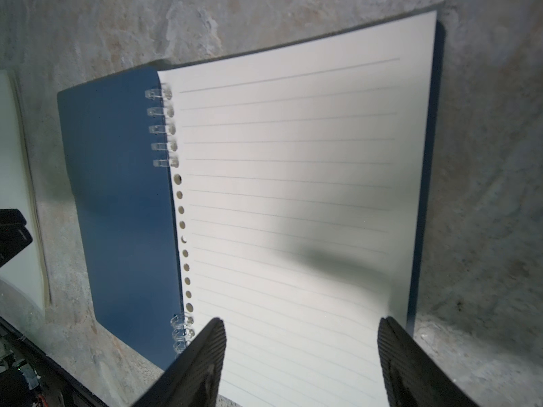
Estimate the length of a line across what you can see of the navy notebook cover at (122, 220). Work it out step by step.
Physical size ≈ 21.9 cm
Endpoints: (107, 77), (136, 351)
Size in pixels = √((136 - 107)² + (351 - 77)²) = 276 px
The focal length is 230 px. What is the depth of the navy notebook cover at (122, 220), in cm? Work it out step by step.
Depth = focal length × physical size / size in pixels = 230 × 21.9 / 276 = 18.2 cm
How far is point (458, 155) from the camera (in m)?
0.090
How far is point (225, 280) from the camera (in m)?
0.152
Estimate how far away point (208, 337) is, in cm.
8.2
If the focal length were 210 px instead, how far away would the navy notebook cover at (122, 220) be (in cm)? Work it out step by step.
Depth = focal length × physical size / size in pixels = 210 × 21.9 / 276 = 16.7 cm
